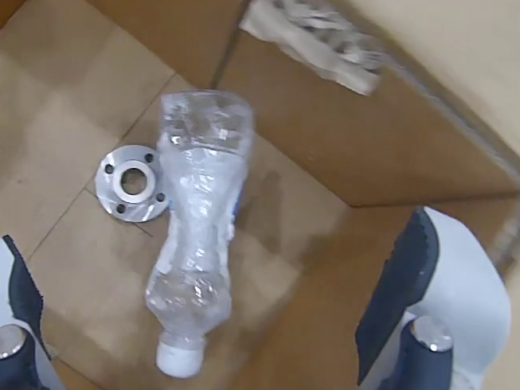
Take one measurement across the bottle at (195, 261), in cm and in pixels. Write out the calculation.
Actual size ≈ 18.7 cm
Opposite edges: (186, 376), (209, 91)
Size in pixels = √((209 - 186)² + (376 - 91)²) = 286 px
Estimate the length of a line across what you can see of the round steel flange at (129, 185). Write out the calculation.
Actual size ≈ 5.7 cm
Opposite edges: (120, 146), (138, 221)
Size in pixels = √((138 - 120)² + (221 - 146)²) = 77 px
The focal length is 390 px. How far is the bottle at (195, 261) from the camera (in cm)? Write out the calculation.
Distance from the camera = focal length · actual size / size in pixels = 390 · 18.7 / 286 = 25.5 cm
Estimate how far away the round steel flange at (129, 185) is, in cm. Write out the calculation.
Distance from the camera = focal length · actual size / size in pixels = 390 · 5.7 / 77 = 28.9 cm
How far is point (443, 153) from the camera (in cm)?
17.3
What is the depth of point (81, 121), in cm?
28.5
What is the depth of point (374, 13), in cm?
14.4
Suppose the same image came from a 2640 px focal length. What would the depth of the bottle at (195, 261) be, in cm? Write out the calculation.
Distance from the camera = focal length · actual size / size in pixels = 2640 · 18.7 / 286 = 172.6 cm
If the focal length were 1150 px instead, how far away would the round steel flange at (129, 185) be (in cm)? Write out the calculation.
Distance from the camera = focal length · actual size / size in pixels = 1150 · 5.7 / 77 = 85.1 cm
